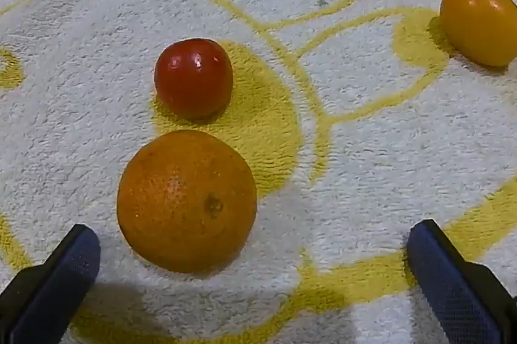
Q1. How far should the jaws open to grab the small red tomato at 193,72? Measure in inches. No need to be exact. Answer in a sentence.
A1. From the image, the width of the small red tomato at 193,72 is estimated at 1 inch.

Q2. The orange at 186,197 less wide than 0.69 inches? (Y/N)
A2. N

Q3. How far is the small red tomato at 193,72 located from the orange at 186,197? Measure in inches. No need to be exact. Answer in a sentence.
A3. The straight-line distance between the small red tomato at 193,72 and the orange at 186,197 is 2 inches.

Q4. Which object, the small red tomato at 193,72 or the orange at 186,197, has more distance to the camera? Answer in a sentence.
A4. Of the small red tomato at 193,72 and the orange at 186,197, the one sitting further away is the small red tomato.

